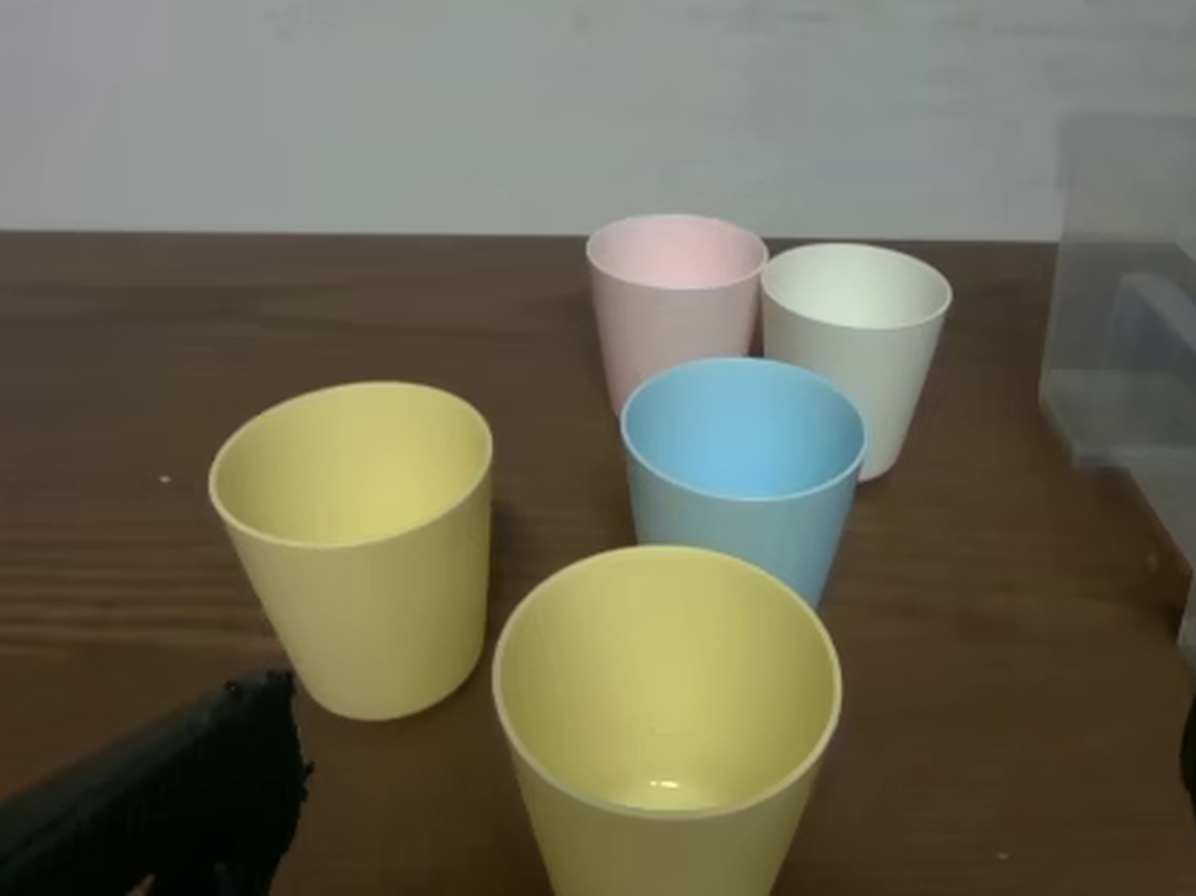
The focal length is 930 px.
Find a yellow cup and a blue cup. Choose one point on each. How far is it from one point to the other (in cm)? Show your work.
Yellow cup: at (353, 470), depth ≈ 29.3 cm
Blue cup: at (739, 425), depth ≈ 32.1 cm
Offset across the image ≈ 12.3 cm
Depth offset = 32.1 − 29.3 = 2.8 cm
Total distance = √(offset across the image² + depth offset²) = √(12.3² + 2.8²) = 12.6 cm
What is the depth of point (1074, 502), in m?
0.397
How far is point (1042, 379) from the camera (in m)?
0.442
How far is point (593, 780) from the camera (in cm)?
25.7
